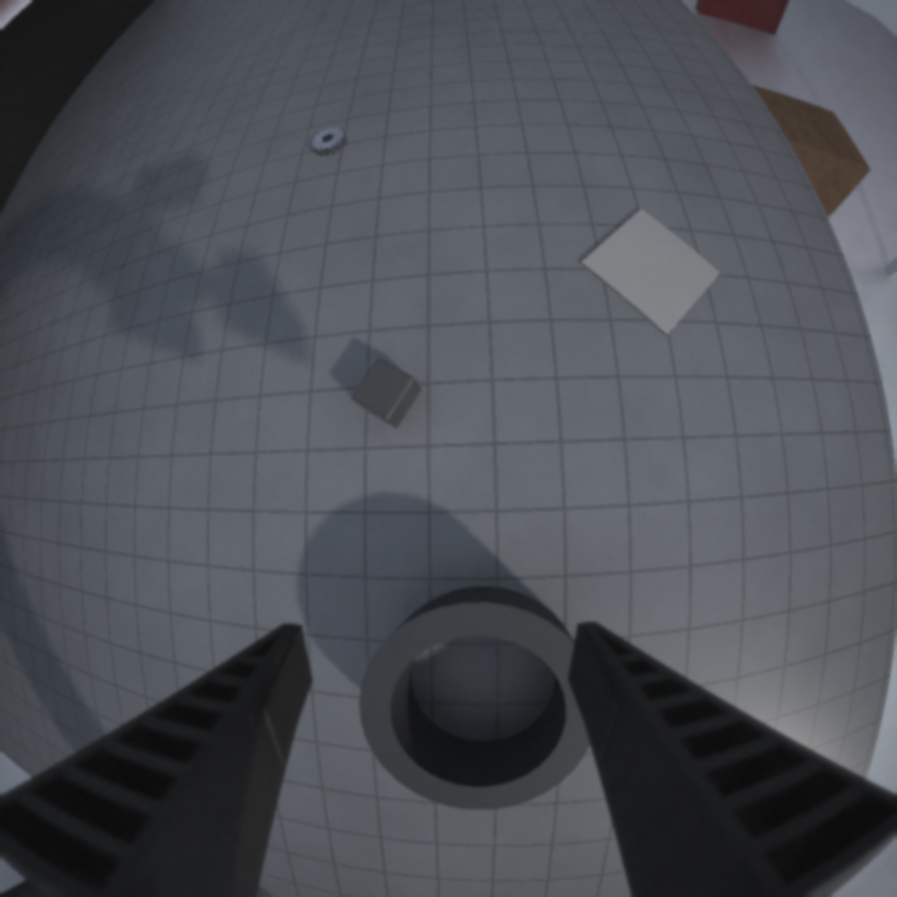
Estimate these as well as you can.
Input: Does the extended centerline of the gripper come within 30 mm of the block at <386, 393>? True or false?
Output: false
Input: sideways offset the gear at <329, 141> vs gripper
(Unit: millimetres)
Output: 86 mm to the left
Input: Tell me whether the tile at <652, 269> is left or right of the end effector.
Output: right
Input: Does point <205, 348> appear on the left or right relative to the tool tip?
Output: left
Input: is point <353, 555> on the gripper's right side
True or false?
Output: false
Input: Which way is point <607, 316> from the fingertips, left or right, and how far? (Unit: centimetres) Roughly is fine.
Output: 10 cm to the right
